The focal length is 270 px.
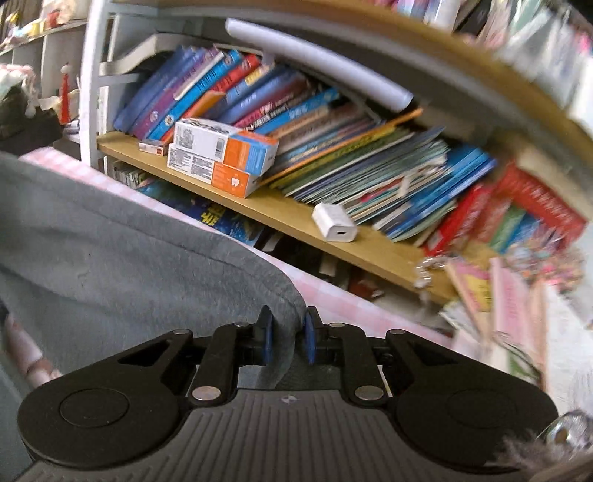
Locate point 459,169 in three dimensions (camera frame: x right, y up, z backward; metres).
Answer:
(0.230, 0.104, -0.308)

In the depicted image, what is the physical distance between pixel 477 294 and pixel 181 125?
0.437 metres

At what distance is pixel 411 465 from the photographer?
0.034 meters

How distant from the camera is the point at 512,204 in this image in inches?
13.19

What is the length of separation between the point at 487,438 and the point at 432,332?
0.331 m

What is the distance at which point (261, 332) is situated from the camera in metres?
0.095

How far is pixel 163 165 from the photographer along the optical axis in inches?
15.43

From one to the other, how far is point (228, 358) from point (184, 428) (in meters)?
0.027

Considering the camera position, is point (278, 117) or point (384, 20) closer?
point (384, 20)

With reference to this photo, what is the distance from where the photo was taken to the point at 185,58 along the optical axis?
347 mm

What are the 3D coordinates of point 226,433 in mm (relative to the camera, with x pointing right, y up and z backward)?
(-12, -36, -44)

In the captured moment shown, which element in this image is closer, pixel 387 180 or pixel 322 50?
pixel 322 50

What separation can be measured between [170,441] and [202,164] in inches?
14.69

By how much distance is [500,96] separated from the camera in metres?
0.236

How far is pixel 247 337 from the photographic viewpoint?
92mm

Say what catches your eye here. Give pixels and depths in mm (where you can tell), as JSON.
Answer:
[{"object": "white charger", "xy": [333, 224], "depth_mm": 330}, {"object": "grey garment", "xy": [111, 252]}, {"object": "table", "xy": [344, 300], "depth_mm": 327}]

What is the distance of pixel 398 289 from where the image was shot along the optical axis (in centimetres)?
38.2
